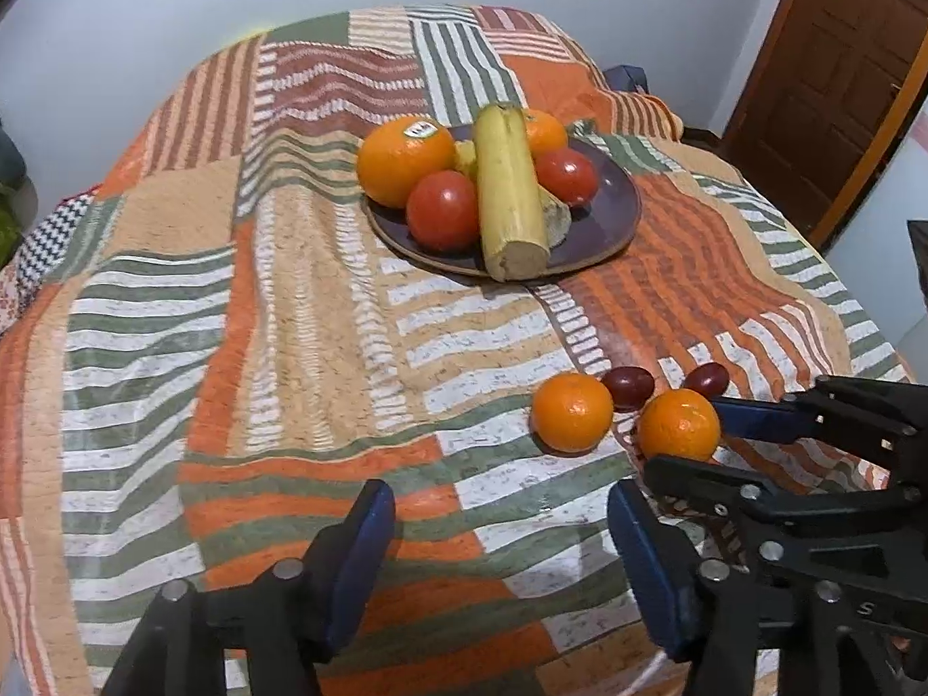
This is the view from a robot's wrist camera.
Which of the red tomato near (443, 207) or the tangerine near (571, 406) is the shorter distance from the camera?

The tangerine is closest.

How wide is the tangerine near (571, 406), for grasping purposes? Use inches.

Something like 1.3 inches.

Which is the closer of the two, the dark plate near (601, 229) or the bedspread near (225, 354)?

The nearer one is the bedspread.

